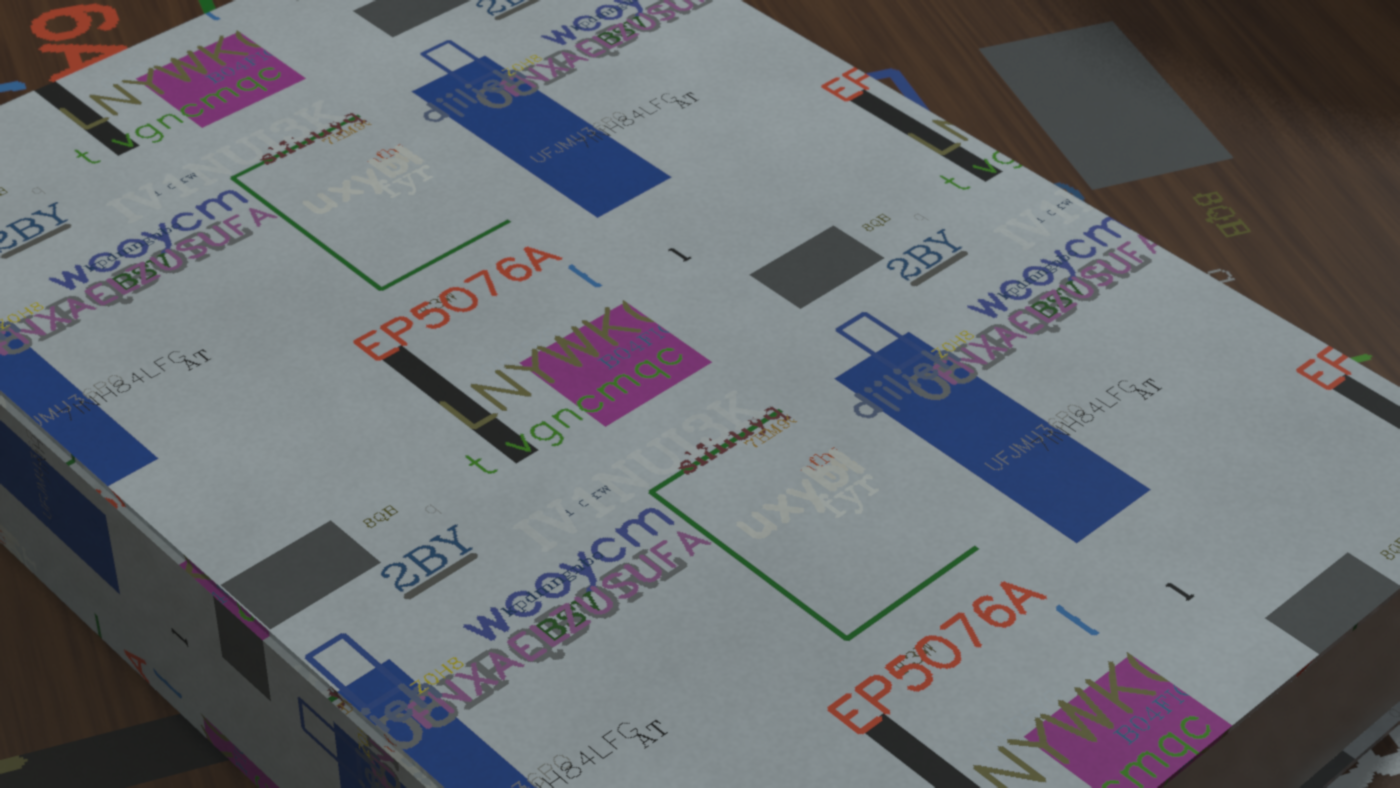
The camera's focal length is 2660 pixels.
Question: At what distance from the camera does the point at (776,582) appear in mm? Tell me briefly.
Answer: Looks like 323 mm.

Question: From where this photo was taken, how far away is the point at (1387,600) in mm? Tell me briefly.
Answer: Somewhere near 323 mm.

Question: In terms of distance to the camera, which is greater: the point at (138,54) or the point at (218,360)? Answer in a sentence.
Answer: The point at (138,54) is further away.

